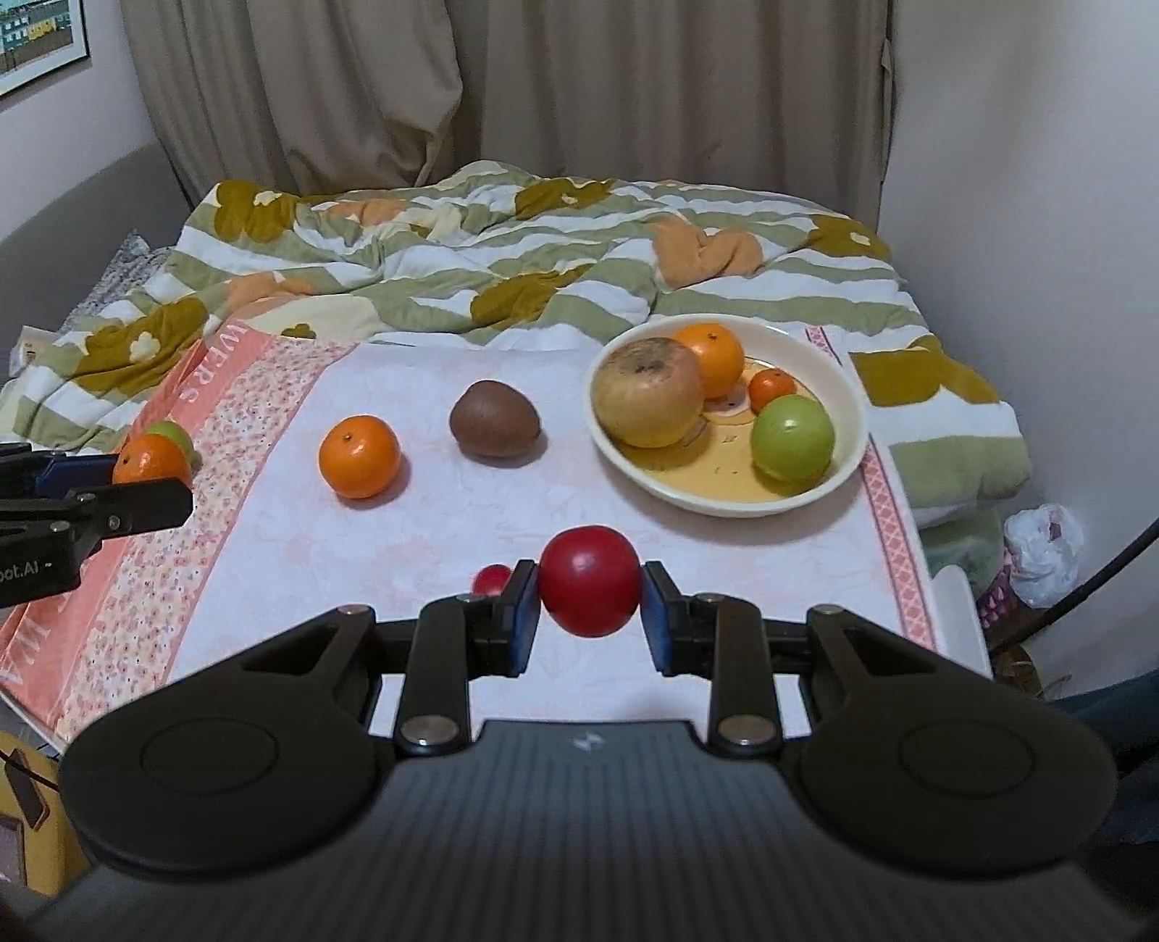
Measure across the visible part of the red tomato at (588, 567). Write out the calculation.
Physical size ≈ 3.0 cm
Endpoints: (586, 526), (593, 636)
Size in the image = √((593 - 586)² + (636 - 526)²) = 110 px
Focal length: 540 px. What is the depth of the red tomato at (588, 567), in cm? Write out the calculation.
Distance = focal length · physical size / size in the image = 540 · 3.0 / 110 = 14.7 cm
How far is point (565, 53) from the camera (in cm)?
114.1
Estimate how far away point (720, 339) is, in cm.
37.6
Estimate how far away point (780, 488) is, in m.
0.339
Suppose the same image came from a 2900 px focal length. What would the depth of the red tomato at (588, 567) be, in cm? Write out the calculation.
Distance = focal length · physical size / size in the image = 2900 · 3.0 / 110 = 79.1 cm
